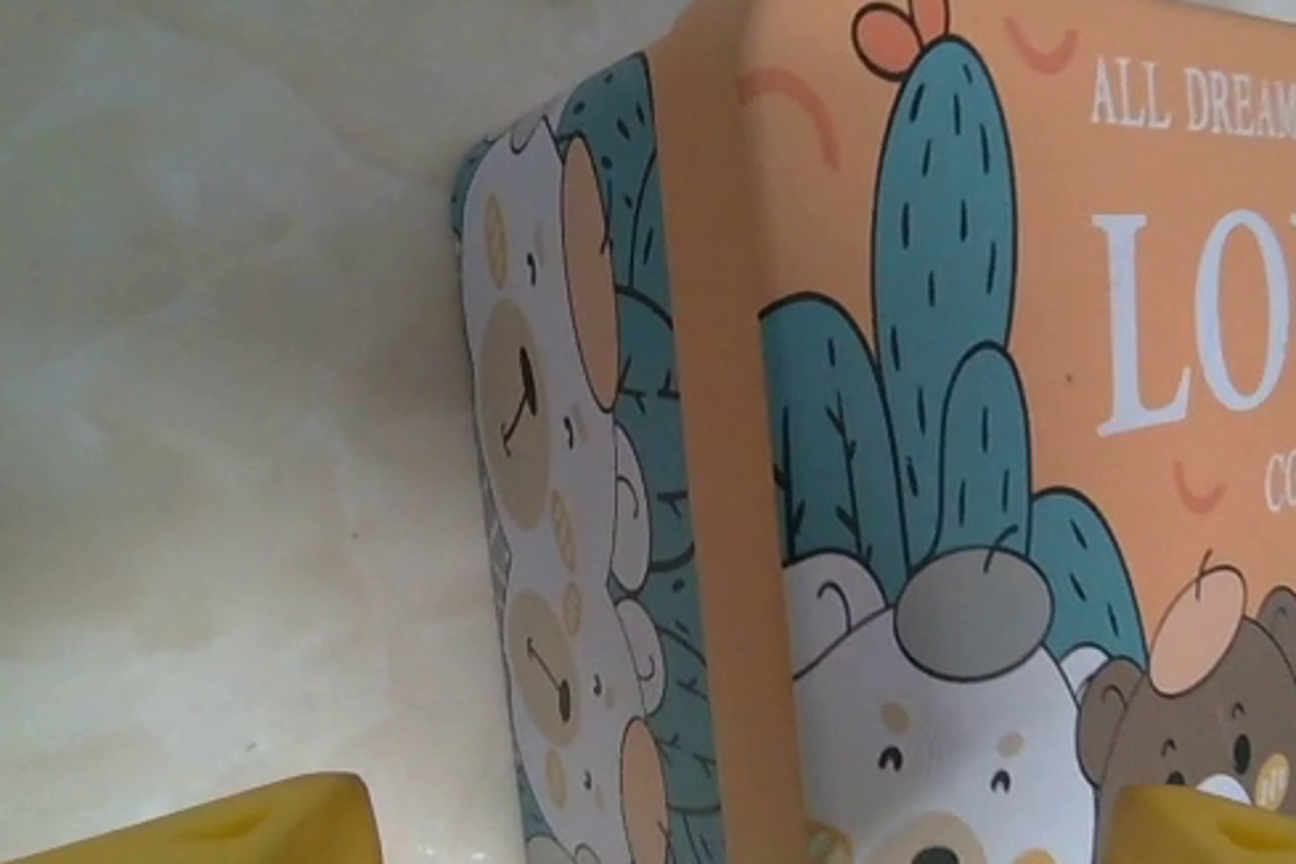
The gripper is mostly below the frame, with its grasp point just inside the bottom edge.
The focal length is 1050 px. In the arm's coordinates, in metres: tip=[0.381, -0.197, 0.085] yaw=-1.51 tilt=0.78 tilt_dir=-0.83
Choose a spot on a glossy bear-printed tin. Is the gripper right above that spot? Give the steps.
Glossy bear-printed tin: pixel (1000, 364)
Spot straight below the gripper: (734, 831)
Offset right in the picture ~ 0.028 m
Offset up in the picture ~ 0.043 m
Picture right, in the arm's axes = (cos(yaw), sin(yaw)) = (cos(-1.51), sin(-1.51)) = (0.061, -0.998)
Picture up, in the arm's axes = (-sin(yaw), cos(yaw)) = (0.998, 0.061)
Move = offset right * picture right + offset up * picture up = 0.028 * (0.061, -0.998) + 0.043 * (0.998, 0.061) = (0.045, -0.025) m
Target = tip + move = (0.381, -0.197) + (0.045, -0.025) = (0.426, -0.222) m
Length of the move = sqrt(0.045**2 + (-0.025)**2) = 0.051 m
Lined up (within 0.02 m)? 0.051 >= 0.02, so no
